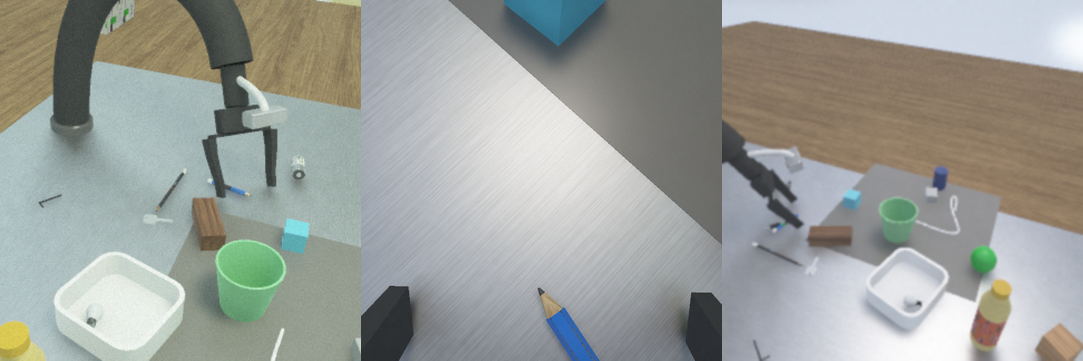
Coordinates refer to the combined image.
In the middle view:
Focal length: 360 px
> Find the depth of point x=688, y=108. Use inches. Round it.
6
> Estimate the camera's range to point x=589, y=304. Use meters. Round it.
0.14
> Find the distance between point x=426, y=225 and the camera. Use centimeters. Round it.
15
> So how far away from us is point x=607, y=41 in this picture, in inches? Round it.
7
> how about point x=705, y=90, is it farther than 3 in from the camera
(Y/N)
Y
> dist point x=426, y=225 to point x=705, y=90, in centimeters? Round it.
13
